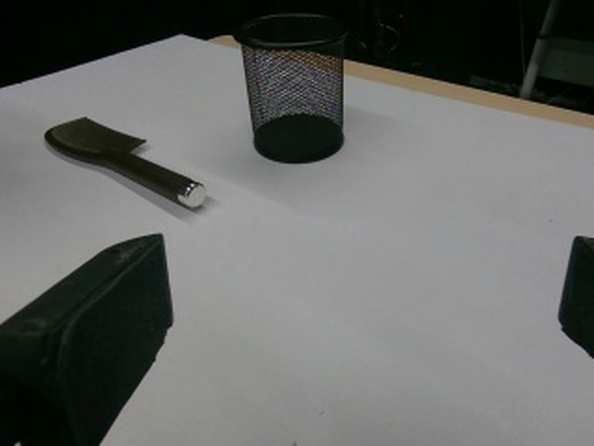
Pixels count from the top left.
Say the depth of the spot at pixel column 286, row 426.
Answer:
~18.0 centimeters.
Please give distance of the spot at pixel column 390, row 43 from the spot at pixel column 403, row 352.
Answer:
~196.5 centimeters.
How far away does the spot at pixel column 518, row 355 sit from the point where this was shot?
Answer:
~19.6 centimeters.
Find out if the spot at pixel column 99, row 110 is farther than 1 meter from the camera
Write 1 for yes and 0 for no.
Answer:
0
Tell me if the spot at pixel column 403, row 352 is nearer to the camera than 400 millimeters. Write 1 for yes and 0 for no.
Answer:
1
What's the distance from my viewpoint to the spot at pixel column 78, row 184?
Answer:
~33.7 centimeters.
